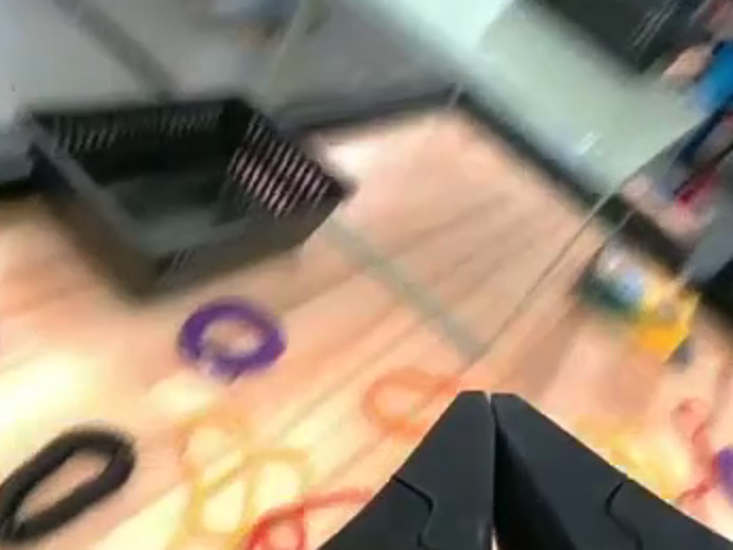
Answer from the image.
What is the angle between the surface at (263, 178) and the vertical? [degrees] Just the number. 9
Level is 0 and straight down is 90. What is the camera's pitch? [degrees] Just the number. 35
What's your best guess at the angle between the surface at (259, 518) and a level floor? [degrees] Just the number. 0
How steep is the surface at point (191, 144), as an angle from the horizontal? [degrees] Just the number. 85
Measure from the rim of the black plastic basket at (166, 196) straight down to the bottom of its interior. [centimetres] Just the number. 5.0
